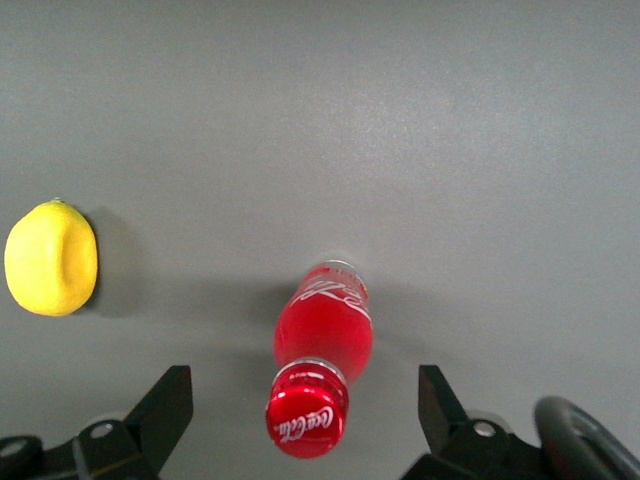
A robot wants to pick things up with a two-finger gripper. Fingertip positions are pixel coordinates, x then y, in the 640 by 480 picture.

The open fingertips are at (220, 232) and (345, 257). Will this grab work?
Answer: No

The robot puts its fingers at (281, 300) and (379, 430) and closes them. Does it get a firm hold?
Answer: Yes

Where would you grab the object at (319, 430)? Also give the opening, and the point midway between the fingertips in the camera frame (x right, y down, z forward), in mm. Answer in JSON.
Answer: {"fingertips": [[252, 365], [373, 391]], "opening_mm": 48, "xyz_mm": [-5, 54, 149]}

